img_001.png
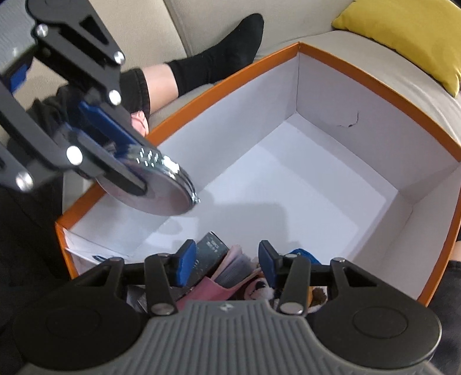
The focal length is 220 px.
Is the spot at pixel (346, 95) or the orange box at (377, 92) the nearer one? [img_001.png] orange box at (377, 92)
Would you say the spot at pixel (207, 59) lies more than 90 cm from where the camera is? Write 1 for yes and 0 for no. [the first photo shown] 0
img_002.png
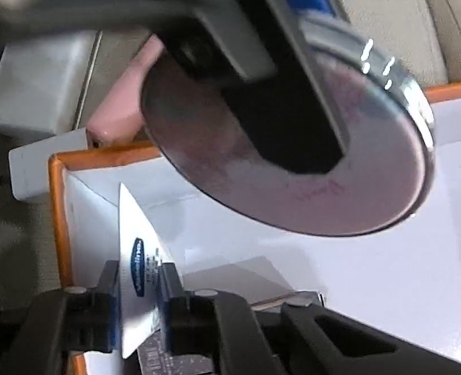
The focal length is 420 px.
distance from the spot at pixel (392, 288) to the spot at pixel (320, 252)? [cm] 5.3
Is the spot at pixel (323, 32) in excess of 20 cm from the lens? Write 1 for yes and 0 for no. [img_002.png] 0
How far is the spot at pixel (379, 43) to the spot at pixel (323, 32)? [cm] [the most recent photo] 23.6
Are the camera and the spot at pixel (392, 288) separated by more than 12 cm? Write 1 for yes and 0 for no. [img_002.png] 1
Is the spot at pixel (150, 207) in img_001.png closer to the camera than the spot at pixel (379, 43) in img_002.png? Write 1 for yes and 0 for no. 1
